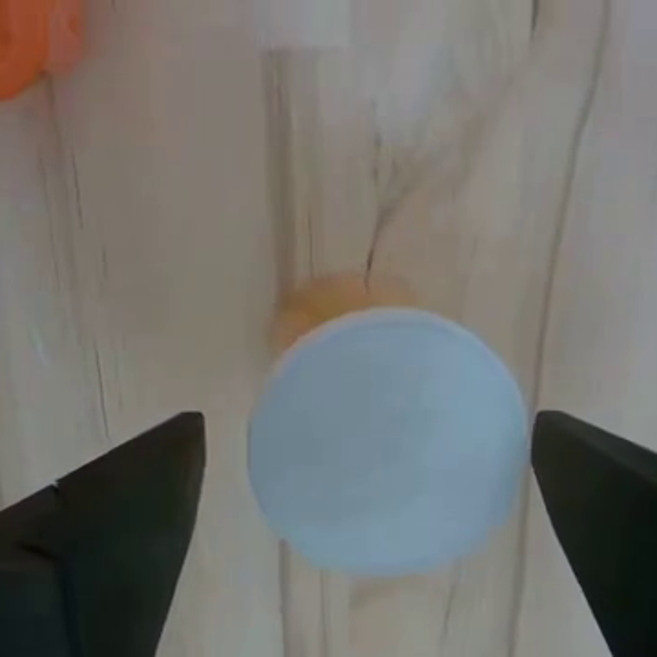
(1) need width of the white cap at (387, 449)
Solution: 4.3 centimetres
